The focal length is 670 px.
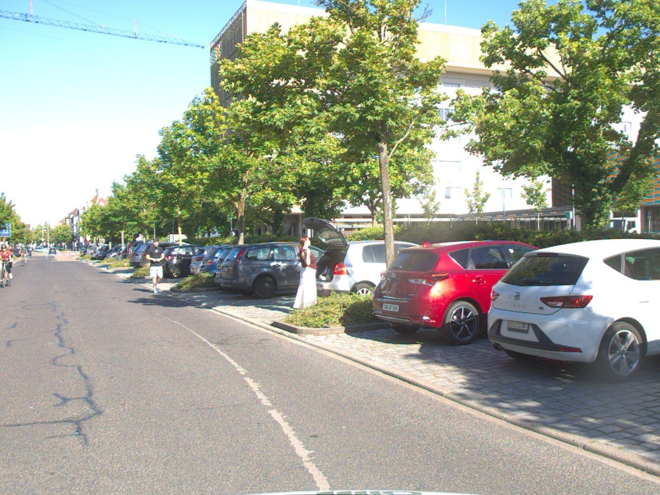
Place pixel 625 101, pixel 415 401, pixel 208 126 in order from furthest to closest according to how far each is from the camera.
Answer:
pixel 208 126 → pixel 625 101 → pixel 415 401

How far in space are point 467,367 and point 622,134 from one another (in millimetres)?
17528

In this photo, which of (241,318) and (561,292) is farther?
(241,318)

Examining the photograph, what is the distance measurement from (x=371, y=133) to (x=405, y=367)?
5.45 m

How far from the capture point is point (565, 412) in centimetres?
629

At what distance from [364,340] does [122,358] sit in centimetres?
386

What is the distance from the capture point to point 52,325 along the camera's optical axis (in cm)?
1383

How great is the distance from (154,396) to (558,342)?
434cm

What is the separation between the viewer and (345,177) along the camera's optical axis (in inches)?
1406

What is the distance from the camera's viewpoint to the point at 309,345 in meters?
10.7

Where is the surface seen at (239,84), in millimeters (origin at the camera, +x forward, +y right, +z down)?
(12676, -1713, -2958)

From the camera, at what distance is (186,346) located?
10540mm

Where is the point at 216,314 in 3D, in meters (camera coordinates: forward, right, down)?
(16.05, -2.73, 1.53)

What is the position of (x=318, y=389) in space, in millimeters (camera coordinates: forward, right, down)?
(7391, -124, 1496)

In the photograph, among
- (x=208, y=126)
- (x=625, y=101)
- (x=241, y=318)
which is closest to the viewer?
(x=241, y=318)

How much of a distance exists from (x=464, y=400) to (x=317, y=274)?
25.7 ft

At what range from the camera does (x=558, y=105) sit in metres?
20.8

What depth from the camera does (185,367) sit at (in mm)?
8763

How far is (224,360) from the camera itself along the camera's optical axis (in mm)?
9214

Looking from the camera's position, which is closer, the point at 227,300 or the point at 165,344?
the point at 165,344

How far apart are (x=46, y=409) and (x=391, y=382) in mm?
3777

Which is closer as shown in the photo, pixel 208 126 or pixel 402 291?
pixel 402 291

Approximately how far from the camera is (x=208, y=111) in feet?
75.4
